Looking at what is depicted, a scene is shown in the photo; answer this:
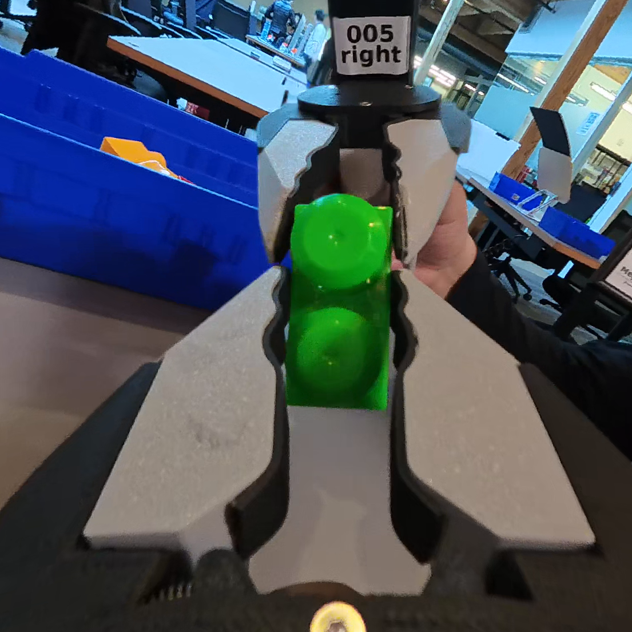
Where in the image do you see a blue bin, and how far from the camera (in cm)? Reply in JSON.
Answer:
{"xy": [31, 180], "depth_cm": 29.8}

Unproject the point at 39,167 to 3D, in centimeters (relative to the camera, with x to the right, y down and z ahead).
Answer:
(-16.8, -9.1, 29.3)

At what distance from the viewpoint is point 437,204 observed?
0.157 metres

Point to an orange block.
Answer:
[132, 150]

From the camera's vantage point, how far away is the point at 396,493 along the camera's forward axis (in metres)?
0.075

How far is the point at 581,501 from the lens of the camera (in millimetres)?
66

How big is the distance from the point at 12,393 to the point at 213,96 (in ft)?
5.243

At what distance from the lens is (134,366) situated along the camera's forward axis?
11.86 inches

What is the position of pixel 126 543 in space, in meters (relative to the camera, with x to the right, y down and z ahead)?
(-0.025, 0.031, 0.064)

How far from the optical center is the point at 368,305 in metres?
0.129

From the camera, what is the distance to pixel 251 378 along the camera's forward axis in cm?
9.1

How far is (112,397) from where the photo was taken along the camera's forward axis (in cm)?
8.8

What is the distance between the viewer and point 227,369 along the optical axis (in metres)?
0.093

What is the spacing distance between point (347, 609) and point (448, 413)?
39 mm
